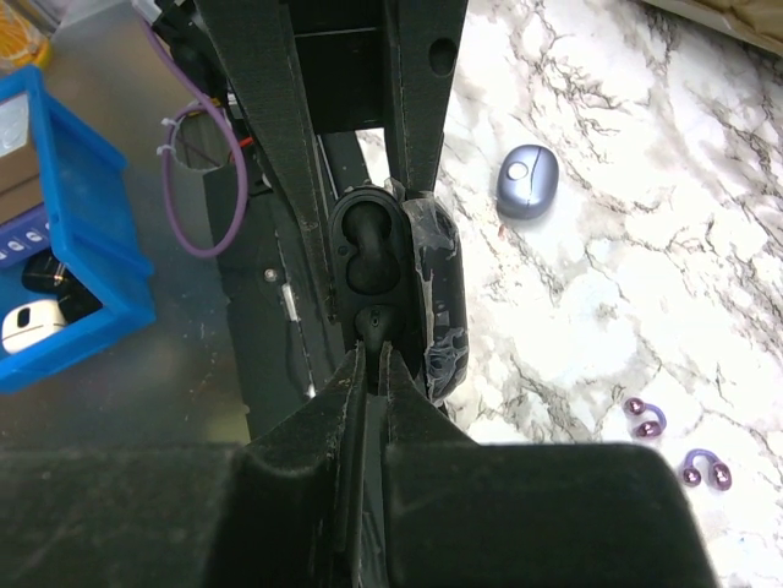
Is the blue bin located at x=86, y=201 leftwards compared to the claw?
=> Yes.
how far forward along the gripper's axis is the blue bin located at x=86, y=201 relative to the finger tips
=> 24.7 cm.
